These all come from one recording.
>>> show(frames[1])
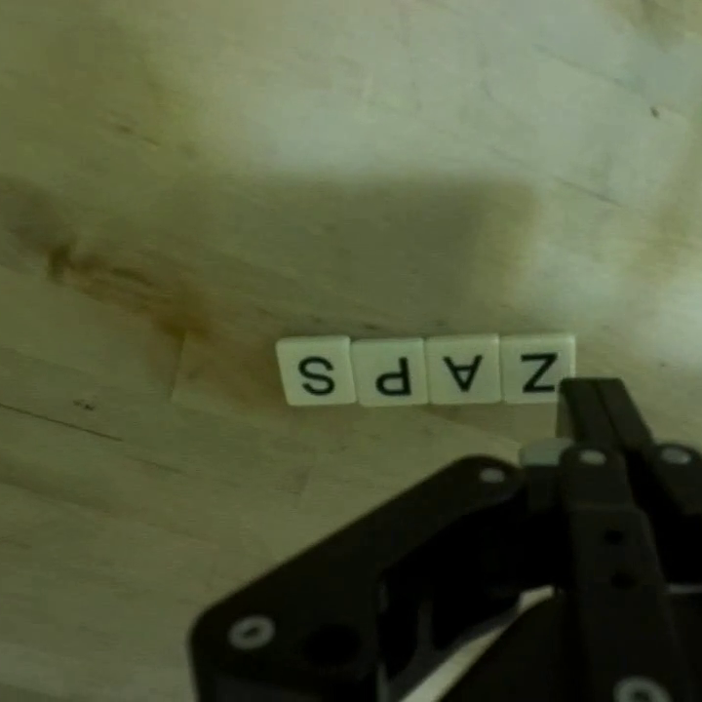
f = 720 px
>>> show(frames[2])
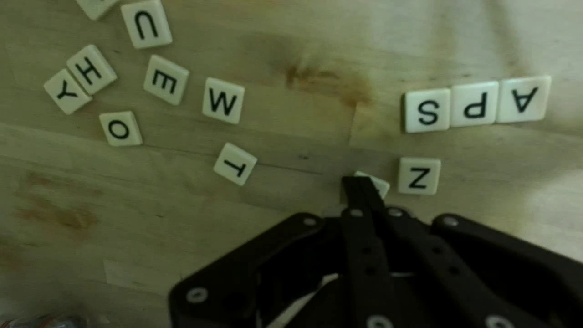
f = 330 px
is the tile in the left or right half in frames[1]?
Right.
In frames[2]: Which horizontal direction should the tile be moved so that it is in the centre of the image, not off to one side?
Right.
